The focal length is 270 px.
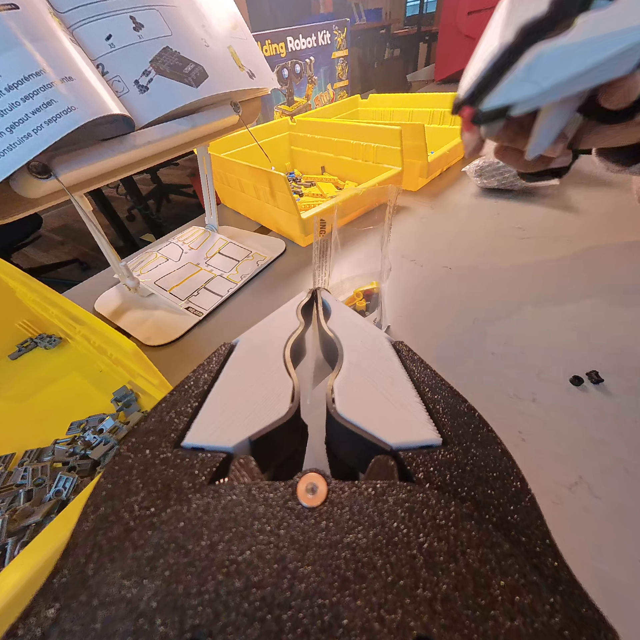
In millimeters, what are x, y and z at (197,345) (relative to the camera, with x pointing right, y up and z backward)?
(-127, -26, -278)

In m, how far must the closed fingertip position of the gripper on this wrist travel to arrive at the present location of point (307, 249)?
0.24

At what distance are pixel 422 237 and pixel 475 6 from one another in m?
0.80

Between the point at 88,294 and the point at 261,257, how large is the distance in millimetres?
243

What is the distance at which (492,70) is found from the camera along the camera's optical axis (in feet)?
0.35

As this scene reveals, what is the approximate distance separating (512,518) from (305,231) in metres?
0.34

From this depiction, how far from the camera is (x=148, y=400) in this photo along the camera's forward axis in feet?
0.74

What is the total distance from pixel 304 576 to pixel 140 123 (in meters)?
0.31

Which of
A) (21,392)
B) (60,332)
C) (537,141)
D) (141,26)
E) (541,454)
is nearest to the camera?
(537,141)

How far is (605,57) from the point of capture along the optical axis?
101 mm

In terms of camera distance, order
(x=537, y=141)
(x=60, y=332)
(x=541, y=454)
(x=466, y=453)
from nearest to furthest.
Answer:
(x=466, y=453), (x=537, y=141), (x=541, y=454), (x=60, y=332)

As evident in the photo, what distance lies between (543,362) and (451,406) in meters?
0.21

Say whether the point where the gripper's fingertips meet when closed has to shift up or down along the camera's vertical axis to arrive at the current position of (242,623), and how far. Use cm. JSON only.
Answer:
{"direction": "down", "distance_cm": 5.7}

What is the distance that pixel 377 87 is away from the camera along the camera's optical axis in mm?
691

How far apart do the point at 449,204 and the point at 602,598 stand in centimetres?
43.7

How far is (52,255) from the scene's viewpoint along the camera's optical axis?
2006 millimetres

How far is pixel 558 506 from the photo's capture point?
0.511ft

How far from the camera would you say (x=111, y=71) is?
20.8 cm

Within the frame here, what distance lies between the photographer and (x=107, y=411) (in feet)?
0.76

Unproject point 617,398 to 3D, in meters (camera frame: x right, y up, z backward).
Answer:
(0.213, -0.057, -0.192)

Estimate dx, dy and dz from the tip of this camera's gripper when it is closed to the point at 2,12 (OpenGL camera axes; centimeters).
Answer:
(-18.4, 16.3, -0.3)

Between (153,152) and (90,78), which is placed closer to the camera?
(90,78)

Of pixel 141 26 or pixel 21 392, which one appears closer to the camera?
pixel 141 26

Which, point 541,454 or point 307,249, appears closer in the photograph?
point 541,454

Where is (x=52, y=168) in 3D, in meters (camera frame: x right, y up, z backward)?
(-0.181, 0.102, -0.182)

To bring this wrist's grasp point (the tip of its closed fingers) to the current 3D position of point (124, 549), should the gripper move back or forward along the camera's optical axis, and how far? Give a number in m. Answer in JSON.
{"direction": "back", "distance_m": 0.108}

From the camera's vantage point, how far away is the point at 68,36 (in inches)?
7.10
